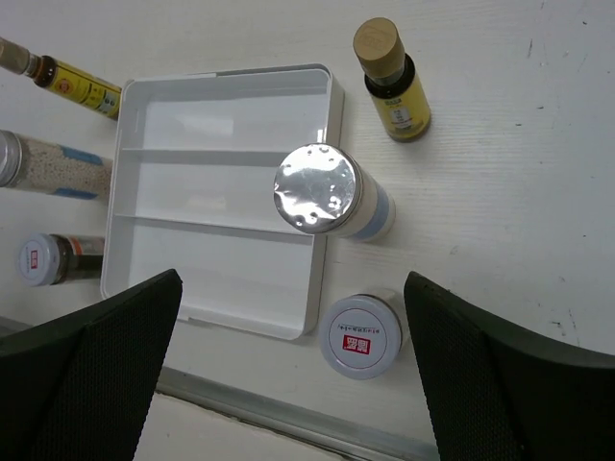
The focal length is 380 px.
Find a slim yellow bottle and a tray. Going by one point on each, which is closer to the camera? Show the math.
Slim yellow bottle: pixel (391, 77), depth ≈ 25.3 cm
Tray: pixel (206, 138), depth ≈ 45.1 cm
Depths: 25.3 < 45.1
Closer: slim yellow bottle
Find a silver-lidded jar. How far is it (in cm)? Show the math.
Position in the image: (325, 194)
Edges: (329, 234), (341, 151)
Size in the image = √((341 - 329)² + (234 - 151)²) = 84 px
Real size ≈ 5.4 cm
Distance from the camera = focal length × real size / size in the image = 380 × 5.4 / 84 = 24.4 cm
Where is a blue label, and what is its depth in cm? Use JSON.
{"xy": [73, 154], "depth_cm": 43.4}
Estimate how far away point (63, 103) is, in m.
0.56
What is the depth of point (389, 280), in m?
0.37
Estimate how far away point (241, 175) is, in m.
0.43
